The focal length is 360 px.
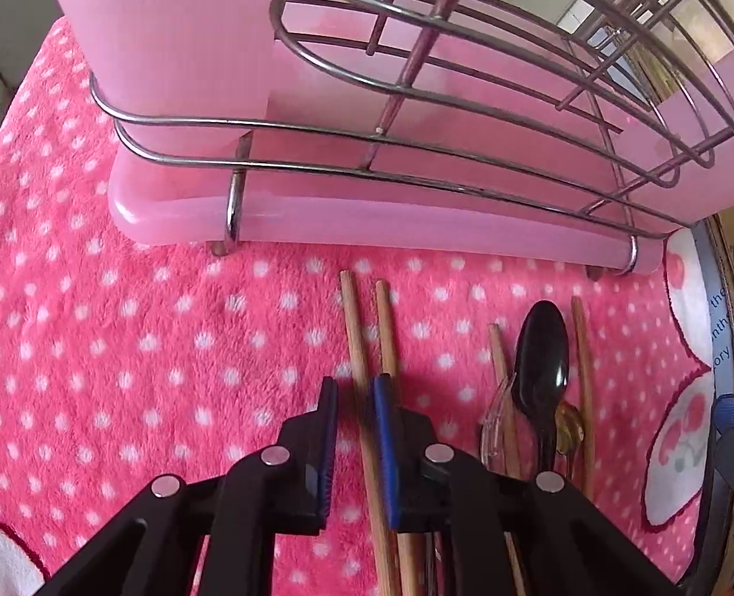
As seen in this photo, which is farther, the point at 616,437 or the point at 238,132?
the point at 616,437

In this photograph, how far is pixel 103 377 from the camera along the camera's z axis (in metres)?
0.11

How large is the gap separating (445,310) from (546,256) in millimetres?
49

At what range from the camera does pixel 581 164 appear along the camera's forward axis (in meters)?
0.14

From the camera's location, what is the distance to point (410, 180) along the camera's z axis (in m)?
0.11

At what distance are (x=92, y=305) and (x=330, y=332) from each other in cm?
9.6

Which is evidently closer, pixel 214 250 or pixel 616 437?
pixel 214 250

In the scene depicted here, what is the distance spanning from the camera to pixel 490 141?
0.13 m

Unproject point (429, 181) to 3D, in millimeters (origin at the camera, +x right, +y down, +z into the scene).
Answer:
(20, -37, 109)

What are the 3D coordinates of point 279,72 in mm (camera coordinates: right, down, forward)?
(-32, -84, 111)

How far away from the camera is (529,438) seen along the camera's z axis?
0.14m

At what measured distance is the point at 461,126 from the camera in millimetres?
125

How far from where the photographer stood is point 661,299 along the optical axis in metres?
0.19

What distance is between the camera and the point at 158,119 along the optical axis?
0.233 feet

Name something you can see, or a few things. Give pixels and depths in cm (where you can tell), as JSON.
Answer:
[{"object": "black spoon", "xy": [541, 351], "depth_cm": 13.9}, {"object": "wire rack", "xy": [418, 78]}, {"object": "pink dotted towel", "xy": [98, 339], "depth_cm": 10.8}]

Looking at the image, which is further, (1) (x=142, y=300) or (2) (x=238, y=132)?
(1) (x=142, y=300)

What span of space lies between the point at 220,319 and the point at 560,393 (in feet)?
0.48
